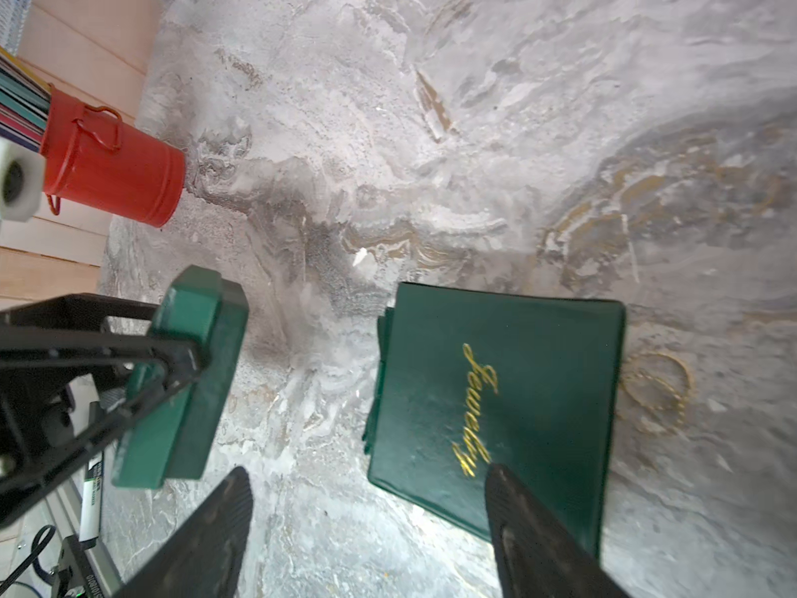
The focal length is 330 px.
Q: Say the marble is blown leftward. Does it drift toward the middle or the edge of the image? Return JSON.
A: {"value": "the middle"}
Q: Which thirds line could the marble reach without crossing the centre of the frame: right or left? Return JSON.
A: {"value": "right"}
